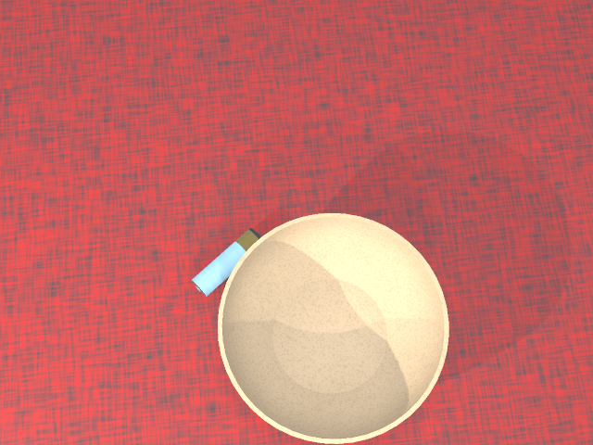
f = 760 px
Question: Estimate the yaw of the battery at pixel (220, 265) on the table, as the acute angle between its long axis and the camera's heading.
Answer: 46 deg.

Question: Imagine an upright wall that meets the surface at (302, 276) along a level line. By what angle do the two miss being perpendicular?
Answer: 34 deg.

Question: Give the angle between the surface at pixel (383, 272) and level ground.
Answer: 43 deg.

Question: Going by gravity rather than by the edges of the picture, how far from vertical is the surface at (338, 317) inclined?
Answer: 90 deg.

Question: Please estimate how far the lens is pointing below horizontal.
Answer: 73 deg.

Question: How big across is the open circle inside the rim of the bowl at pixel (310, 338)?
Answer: 16.3 centimeters.

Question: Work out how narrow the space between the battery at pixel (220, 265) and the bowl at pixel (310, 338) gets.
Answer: 2.3 centimeters.

